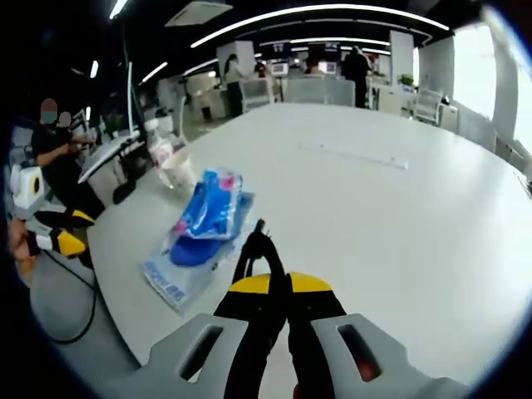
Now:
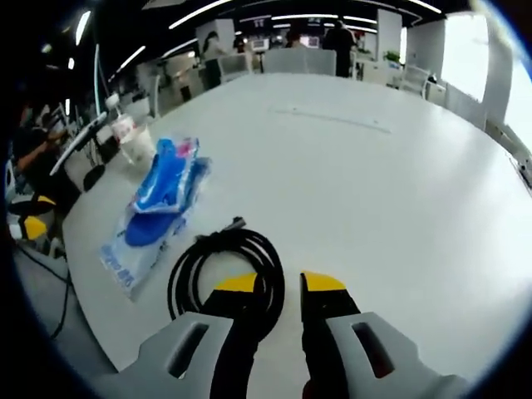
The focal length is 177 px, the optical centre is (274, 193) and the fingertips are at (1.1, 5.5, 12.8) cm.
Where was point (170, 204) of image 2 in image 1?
[220, 232]
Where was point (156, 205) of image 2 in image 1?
[207, 232]
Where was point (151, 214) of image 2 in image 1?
[202, 239]
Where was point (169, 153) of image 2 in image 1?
[214, 184]
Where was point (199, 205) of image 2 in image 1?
[244, 233]
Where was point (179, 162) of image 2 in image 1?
[225, 194]
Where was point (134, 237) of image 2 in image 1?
[181, 257]
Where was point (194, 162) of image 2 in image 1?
[240, 196]
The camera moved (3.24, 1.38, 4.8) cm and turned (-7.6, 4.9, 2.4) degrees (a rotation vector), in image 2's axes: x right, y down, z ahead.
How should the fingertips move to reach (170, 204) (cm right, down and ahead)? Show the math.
Match in image 1: (220, 232)
Lens distortion: too large to triangulate
Depth ≈ 18.9 cm
Right of the camera ≈ -12.7 cm
Down from the camera ≈ 1.3 cm
From the fingertips = (right, down, depth) - fingertips = (-12.7, 1.3, 18.9) - (1.1, 5.5, 12.8) = (-13.8, -4.2, 6.1) cm
Between the fingers? no
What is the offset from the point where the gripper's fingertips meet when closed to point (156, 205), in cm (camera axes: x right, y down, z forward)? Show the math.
Match in image 1: (207, 232)
Lens distortion: too large to triangulate
Depth ≈ 18.0 cm
Right of the camera ≈ -14.4 cm
Down from the camera ≈ 1.4 cm
From the fingertips = (right, down, depth) - fingertips = (-14.4, 1.4, 18.0) - (1.1, 5.5, 12.8) = (-15.5, -4.1, 5.2) cm
Between the fingers? no
